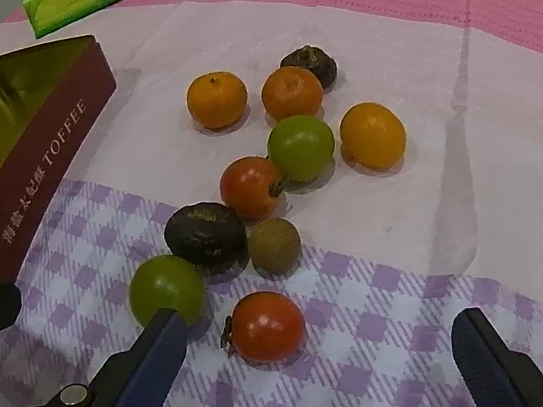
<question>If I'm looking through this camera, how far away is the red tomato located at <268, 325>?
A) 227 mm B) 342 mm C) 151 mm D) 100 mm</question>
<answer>C</answer>
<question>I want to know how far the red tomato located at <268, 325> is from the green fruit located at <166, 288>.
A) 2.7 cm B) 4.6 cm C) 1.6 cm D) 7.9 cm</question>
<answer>B</answer>
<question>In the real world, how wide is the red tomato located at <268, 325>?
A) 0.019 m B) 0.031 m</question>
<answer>B</answer>
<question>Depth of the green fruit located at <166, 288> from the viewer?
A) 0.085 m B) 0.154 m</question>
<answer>B</answer>
